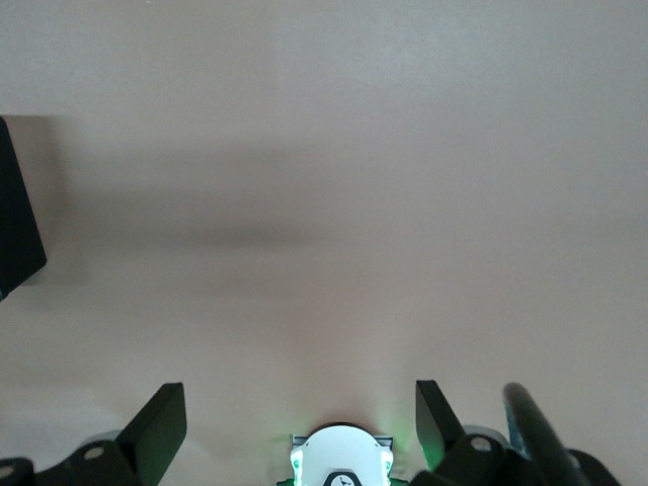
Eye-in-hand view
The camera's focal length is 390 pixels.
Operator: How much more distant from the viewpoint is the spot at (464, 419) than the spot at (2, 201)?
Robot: The spot at (464, 419) is 19.0 centimetres farther back.
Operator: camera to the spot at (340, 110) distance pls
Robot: It's 51.5 centimetres away.
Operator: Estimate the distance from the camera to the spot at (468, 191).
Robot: Around 55.1 centimetres.
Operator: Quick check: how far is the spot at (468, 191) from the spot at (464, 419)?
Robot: Somewhere around 42.0 centimetres.
